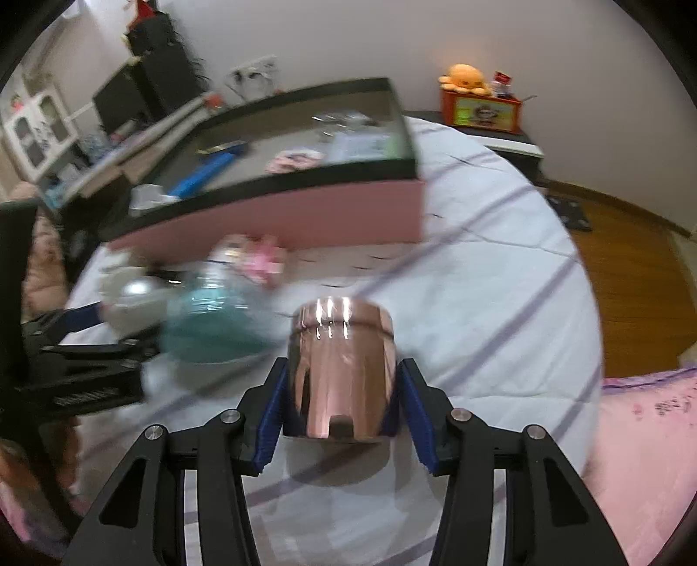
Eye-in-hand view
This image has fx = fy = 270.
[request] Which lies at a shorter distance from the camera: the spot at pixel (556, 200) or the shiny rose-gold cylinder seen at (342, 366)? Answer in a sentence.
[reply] That would be the shiny rose-gold cylinder seen at (342, 366).
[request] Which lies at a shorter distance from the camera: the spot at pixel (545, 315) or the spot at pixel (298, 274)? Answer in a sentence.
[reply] That would be the spot at pixel (545, 315).
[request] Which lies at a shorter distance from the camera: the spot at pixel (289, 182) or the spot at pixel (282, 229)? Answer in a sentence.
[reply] That would be the spot at pixel (289, 182).
